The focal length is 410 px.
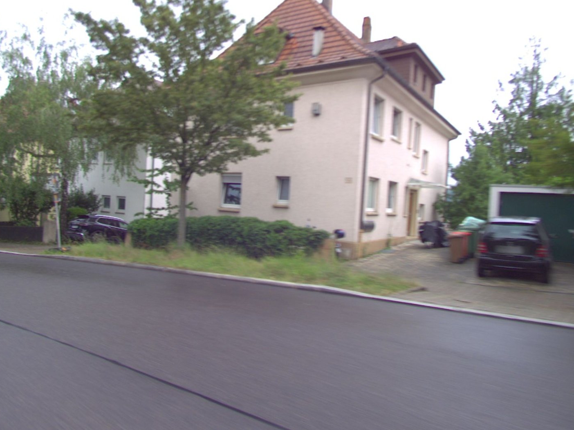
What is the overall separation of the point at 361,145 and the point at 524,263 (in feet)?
19.9

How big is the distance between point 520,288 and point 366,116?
285 inches

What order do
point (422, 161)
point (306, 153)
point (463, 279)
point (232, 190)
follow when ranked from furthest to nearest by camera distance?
point (232, 190), point (422, 161), point (306, 153), point (463, 279)

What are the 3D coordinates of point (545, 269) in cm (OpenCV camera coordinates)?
(615, 126, 1001)

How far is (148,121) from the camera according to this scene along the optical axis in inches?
408

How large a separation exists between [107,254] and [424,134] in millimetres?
15859

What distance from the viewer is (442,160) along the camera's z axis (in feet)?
78.6

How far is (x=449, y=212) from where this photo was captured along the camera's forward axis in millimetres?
22891

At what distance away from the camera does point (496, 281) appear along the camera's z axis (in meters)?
10.5

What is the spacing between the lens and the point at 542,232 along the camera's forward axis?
10.2 meters

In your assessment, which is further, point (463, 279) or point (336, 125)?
point (336, 125)

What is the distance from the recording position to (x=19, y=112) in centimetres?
1748

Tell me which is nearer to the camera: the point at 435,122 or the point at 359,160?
the point at 359,160

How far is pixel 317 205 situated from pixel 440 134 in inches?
476

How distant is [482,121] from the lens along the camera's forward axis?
31.6 m

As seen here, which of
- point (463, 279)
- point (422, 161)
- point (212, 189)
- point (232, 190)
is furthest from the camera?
point (232, 190)

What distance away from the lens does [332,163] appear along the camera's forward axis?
1462 centimetres

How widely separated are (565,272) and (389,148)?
7.23 metres

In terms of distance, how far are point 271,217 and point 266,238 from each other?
2.50 meters

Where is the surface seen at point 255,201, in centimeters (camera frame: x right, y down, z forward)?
(-126, -55, 1644)

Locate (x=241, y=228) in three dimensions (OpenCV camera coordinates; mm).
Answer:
(-1589, 469, 14176)

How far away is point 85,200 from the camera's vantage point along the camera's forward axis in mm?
24060
